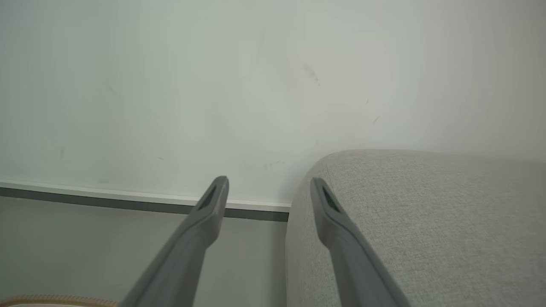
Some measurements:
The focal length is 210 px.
Is the spot at (x=471, y=267) or the spot at (x=429, y=196) the nearer one?
Answer: The spot at (x=471, y=267).
Pick the nearer of the spot at (x=367, y=30) and the spot at (x=303, y=232).
Answer: The spot at (x=303, y=232).
What's the camera depth reading for the spot at (x=451, y=150)?
Answer: 507 mm.
The spot at (x=429, y=196) is how far from the spot at (x=303, y=232)?
Answer: 161 mm.
Estimate the distance from the camera to the spot at (x=42, y=100).
Answer: 461 mm.
Camera-to-spot at (x=98, y=237) range?
Answer: 523 mm.
